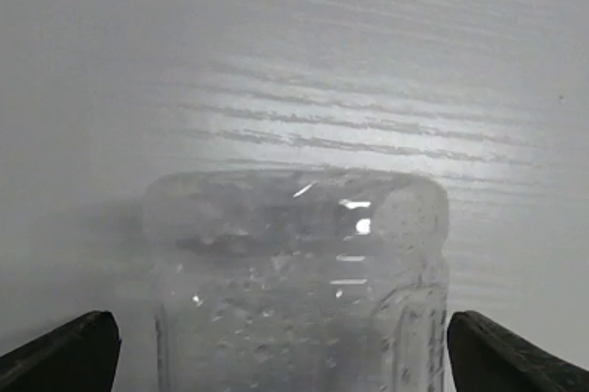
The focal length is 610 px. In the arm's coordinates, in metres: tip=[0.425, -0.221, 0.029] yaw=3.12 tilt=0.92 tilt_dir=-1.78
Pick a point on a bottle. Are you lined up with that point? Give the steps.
Bottle: pixel (298, 386)
Where the gripper would land if it went straight down: (279, 322)
Gap right in the image ≈ 0.002 m
Gap up in the image ≈ -0.014 m
Image right, in the arm's axes = (cos(yaw), sin(yaw)) = (cos(3.12), sin(3.12)) = (-1.000, 0.022)
Image up, in the arm's axes = (-sin(yaw), cos(yaw)) = (-0.022, -1.000)
Move = gap right · image right + gap up · image up = 0.002 · (-1.000, 0.022) + (-0.014) · (-0.022, -1.000) = (-0.002, 0.014) m
New position = tip + move = (0.425, -0.221) + (-0.002, 0.014) = (0.423, -0.207) m
Distance to move = √((-0.002)² + 0.014²) = 0.014 m
Lined up (within 0.02 m)? 0.014 < 0.02, so yes
